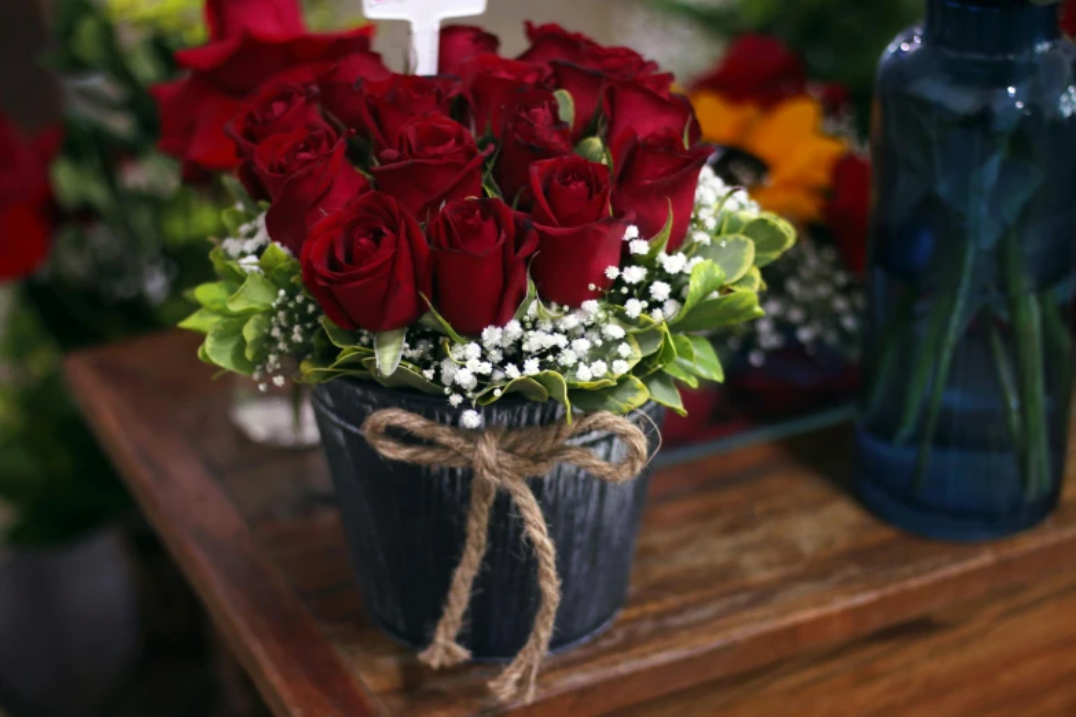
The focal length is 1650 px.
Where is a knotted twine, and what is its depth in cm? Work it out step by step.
Location: (509, 477)
Edges: (495, 694), (509, 430)
Apparent size = √((509 - 495)² + (694 - 430)²) = 264 px
Physical size ≈ 10.2 cm
Distance = focal length × physical size / apparent size = 1650 × 10.2 / 264 = 63.8 cm
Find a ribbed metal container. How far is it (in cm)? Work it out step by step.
Location: (434, 522)
Edges: (333, 478), (630, 572)
Apparent size = √((630 - 333)² + (572 - 478)²) = 312 px
Physical size ≈ 12.9 cm
Distance = focal length × physical size / apparent size = 1650 × 12.9 / 312 = 68.2 cm
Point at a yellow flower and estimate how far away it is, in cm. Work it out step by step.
Location: (777, 150)
Edges: (697, 92), (827, 191)
Apparent size = √((827 - 697)² + (191 - 92)²) = 163 px
Physical size ≈ 8.5 cm
Distance = focal length × physical size / apparent size = 1650 × 8.5 / 163 = 86.0 cm
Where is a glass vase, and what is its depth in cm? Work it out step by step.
Location: (275, 414)
Edges: (232, 396), (320, 437)
Apparent size = √((320 - 232)² + (437 - 396)²) = 97 px
Physical size ≈ 5.3 cm
Distance = focal length × physical size / apparent size = 1650 × 5.3 / 97 = 90.2 cm
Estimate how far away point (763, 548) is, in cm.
78.3
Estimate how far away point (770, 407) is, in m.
0.876
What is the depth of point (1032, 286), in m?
0.731
